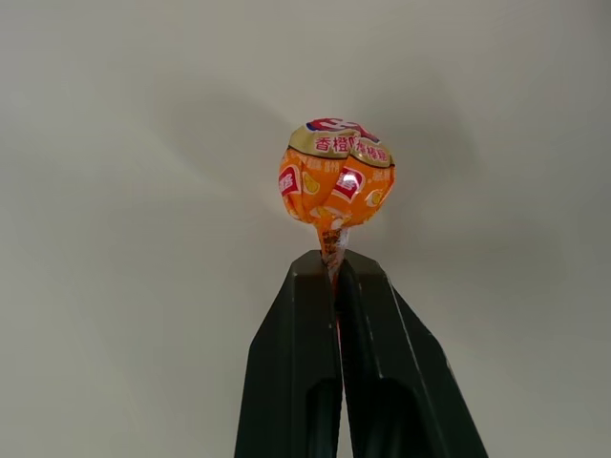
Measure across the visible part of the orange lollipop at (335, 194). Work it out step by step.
Actual span ≈ 2.5 cm
Endpoints: (281, 160), (370, 217)
Span in the image = √((370 - 281)² + (217 - 160)²) = 106 px
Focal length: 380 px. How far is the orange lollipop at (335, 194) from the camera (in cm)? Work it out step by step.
Depth = focal length · actual span / span in the image = 380 · 2.5 / 106 = 9.0 cm
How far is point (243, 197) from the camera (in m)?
0.116
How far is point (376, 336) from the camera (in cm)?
6.4
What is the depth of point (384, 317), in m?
0.069
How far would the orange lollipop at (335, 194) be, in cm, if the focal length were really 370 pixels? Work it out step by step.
Depth = focal length · actual span / span in the image = 370 · 2.5 / 106 = 8.7 cm
